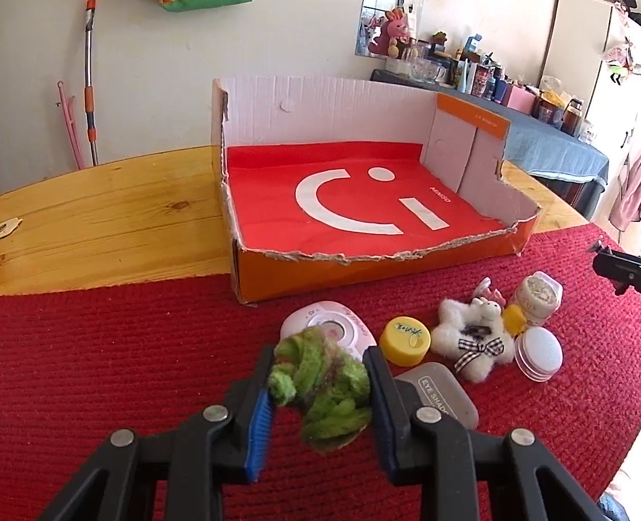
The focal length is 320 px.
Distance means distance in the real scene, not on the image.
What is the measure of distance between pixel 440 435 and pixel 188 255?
22.7cm

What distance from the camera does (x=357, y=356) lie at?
15.5 cm

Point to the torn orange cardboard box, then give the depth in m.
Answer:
[372, 205], 0.317 m

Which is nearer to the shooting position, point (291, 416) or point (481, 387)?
point (291, 416)

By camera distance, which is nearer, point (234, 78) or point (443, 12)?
point (234, 78)

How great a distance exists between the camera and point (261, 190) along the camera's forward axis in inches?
12.44

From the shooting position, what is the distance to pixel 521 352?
0.180 metres

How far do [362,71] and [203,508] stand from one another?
1494 millimetres

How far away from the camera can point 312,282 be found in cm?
19.8

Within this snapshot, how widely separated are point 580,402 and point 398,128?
0.366 m

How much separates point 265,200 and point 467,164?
24.2 centimetres

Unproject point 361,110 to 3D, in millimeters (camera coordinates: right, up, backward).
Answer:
(49, 183, -358)

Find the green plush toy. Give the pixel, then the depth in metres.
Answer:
[321, 391], 0.094 metres

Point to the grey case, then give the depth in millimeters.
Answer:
(442, 398), 144 millimeters

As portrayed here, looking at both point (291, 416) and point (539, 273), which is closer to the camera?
point (291, 416)

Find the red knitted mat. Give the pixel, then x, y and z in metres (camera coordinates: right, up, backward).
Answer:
(85,356), at (-0.146, -0.058, -0.153)

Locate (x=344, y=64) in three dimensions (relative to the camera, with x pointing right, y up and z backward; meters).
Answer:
(0.102, 0.844, -1.186)

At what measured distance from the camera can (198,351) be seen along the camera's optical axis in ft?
0.563

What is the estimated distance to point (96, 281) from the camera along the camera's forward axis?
206mm

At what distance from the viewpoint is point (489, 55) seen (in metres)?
1.159

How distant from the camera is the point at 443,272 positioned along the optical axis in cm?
25.0
